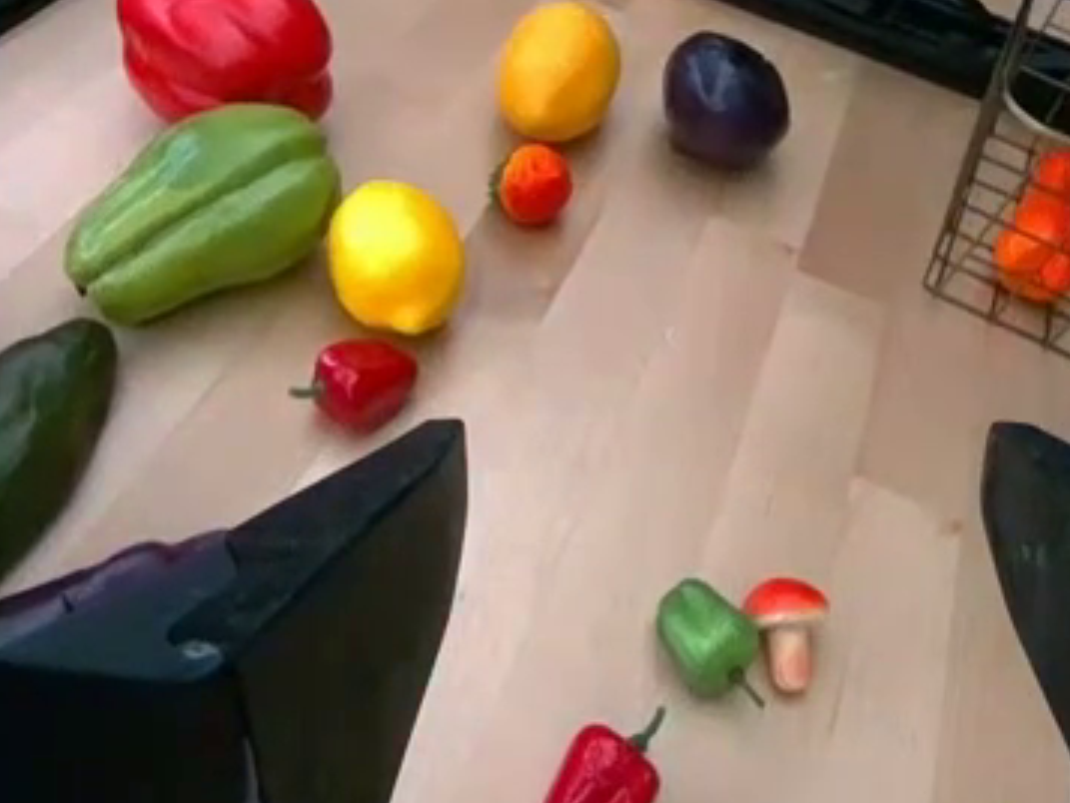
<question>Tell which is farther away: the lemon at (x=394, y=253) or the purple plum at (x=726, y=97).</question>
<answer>purple plum</answer>
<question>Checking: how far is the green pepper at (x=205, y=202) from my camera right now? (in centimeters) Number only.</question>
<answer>35.0</answer>
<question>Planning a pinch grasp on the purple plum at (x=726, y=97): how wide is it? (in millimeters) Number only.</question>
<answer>60</answer>
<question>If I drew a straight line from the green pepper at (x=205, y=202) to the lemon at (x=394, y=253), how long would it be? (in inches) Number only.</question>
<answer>2.7</answer>
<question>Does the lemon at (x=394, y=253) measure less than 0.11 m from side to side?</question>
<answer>Yes</answer>
